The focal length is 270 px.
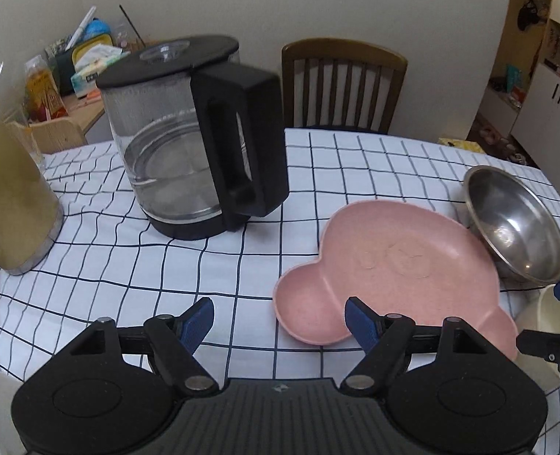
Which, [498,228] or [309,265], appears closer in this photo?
[309,265]

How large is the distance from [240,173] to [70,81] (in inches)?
26.37

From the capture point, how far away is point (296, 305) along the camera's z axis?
0.694ft

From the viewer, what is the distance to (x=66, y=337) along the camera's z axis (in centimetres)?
19.7

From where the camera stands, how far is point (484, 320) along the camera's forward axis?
19.8 centimetres

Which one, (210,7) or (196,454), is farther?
(210,7)

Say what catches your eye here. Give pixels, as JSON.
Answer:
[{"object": "glass kettle", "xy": [180, 146]}]

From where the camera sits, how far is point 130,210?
0.981 ft

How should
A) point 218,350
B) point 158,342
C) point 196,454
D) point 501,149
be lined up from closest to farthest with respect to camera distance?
point 196,454, point 158,342, point 218,350, point 501,149

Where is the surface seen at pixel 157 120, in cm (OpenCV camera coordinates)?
(-9.1, -8.1, 18.0)

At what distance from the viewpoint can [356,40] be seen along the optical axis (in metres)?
0.762

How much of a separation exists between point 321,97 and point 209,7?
52.8 centimetres

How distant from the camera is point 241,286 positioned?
0.243m

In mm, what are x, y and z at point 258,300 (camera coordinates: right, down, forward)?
(-19, 64, 235)

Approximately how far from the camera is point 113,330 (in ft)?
0.260

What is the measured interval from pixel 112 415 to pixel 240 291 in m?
0.201

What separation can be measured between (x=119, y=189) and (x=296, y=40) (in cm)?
79.0

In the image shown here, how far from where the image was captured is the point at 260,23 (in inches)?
28.59
